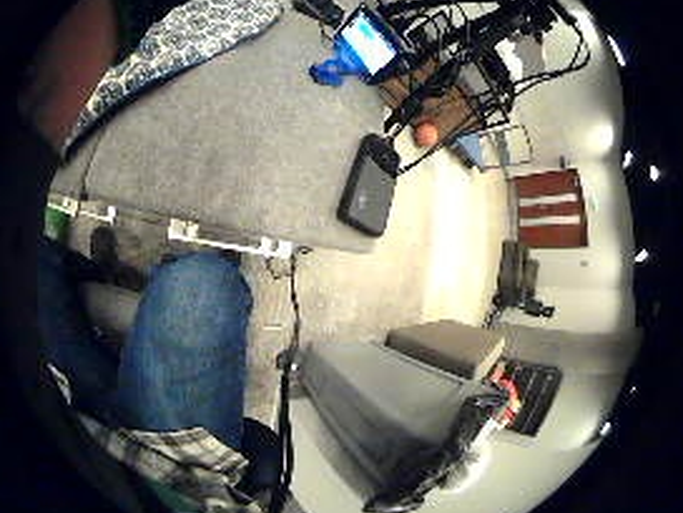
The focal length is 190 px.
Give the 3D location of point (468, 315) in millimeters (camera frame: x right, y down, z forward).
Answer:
(1351, 653, 1783)

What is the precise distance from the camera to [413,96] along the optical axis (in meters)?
0.24

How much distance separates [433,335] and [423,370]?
0.41 m

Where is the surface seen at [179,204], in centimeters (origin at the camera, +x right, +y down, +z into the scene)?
(-15.2, -4.5, 13.6)

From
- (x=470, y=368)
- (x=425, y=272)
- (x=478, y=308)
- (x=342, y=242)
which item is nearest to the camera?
(x=342, y=242)

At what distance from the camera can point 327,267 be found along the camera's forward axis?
877mm

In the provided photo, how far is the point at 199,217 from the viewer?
149 mm

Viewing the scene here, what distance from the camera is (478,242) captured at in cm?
182.2

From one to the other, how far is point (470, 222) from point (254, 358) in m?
2.11

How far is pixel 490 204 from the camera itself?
7.172 feet

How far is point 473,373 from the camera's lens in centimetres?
64.6

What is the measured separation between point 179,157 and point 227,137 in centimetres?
5.5

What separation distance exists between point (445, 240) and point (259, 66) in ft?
5.19

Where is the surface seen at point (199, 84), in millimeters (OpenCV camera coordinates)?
(-163, -197, 124)

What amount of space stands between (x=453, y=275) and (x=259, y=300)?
4.948ft

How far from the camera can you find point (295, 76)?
0.627 feet

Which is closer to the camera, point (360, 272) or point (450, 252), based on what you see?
point (360, 272)

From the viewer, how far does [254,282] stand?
0.68m

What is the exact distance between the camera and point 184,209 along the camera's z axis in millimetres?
139

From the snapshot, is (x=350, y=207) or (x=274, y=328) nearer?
(x=350, y=207)

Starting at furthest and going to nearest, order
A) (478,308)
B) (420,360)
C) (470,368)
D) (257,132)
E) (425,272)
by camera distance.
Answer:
1. (478,308)
2. (425,272)
3. (420,360)
4. (470,368)
5. (257,132)

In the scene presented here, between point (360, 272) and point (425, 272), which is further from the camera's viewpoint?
point (425, 272)

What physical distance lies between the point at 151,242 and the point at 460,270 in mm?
2068
